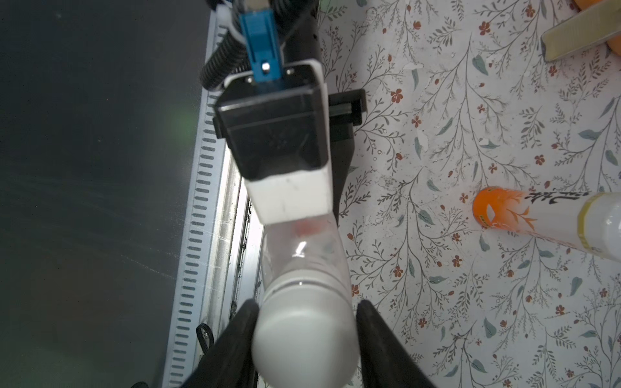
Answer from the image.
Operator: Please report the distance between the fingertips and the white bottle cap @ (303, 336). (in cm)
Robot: 2.3 cm away.
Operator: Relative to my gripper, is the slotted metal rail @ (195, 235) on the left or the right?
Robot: Confirmed: left.
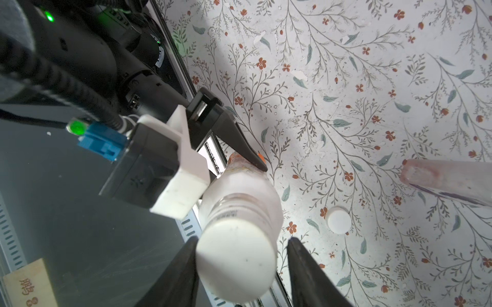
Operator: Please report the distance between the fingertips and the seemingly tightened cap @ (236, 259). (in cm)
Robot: 1.8 cm away.
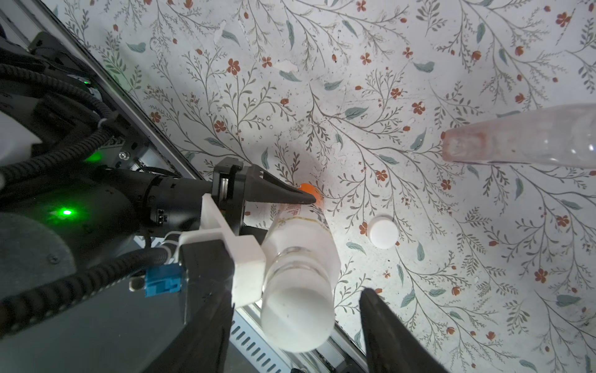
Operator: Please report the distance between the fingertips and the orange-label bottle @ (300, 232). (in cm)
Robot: 5.2 cm away.
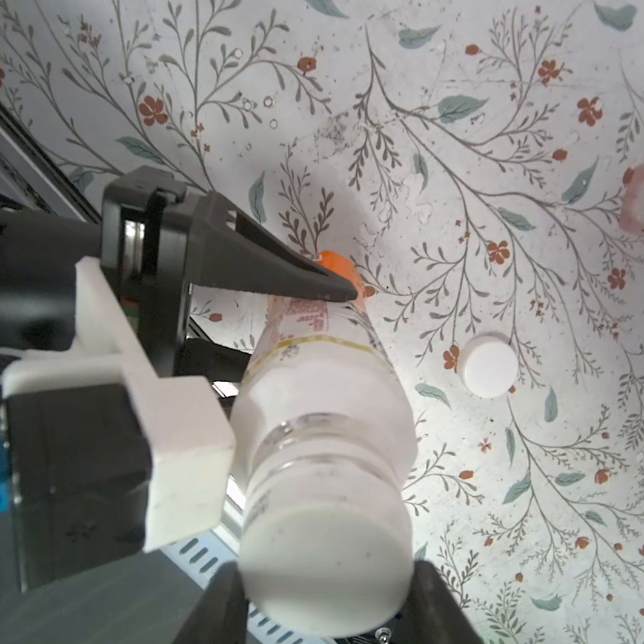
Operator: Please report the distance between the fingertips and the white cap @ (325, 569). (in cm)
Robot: 1.1 cm away.
